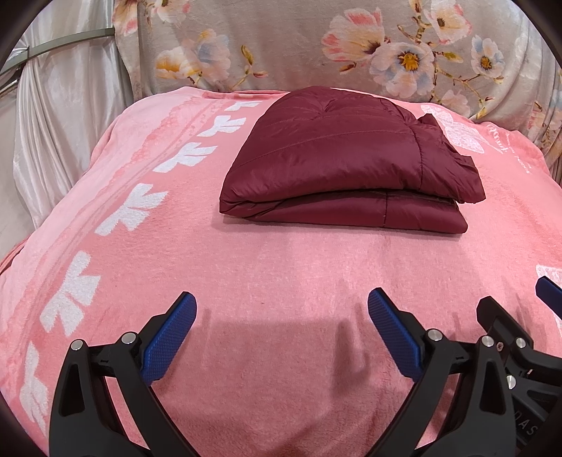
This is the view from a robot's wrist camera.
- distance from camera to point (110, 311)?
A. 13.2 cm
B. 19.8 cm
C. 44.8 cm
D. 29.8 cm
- A.
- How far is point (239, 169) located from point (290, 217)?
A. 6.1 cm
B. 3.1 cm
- A.
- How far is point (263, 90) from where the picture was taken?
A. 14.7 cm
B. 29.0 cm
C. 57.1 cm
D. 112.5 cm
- C.
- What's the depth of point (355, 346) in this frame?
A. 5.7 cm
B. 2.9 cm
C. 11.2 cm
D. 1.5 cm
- C.
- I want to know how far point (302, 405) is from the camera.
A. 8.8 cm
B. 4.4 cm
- A.
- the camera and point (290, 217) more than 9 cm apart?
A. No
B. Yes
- B.
